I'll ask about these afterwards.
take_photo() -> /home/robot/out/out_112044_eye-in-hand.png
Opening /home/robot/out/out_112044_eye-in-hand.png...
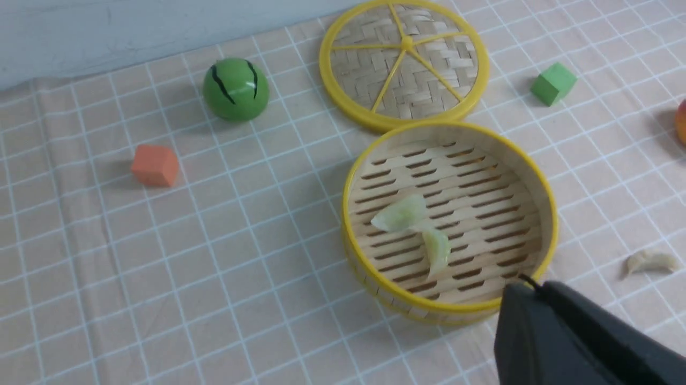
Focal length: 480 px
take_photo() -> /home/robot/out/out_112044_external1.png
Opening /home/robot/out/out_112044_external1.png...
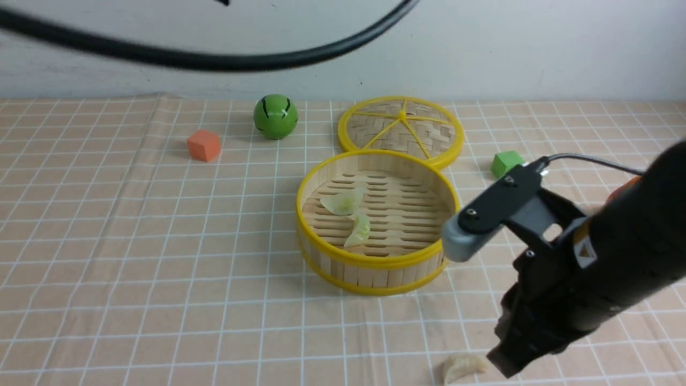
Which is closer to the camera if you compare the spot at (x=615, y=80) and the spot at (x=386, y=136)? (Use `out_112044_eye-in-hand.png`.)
the spot at (x=386, y=136)

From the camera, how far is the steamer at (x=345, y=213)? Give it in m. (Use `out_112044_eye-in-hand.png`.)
0.497 meters

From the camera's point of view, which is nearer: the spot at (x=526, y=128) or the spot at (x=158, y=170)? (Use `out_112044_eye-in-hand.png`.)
the spot at (x=158, y=170)

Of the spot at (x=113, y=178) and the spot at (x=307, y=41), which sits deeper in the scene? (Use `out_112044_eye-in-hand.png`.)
the spot at (x=307, y=41)

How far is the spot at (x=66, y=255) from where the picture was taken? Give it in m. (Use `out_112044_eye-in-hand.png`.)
0.531 meters

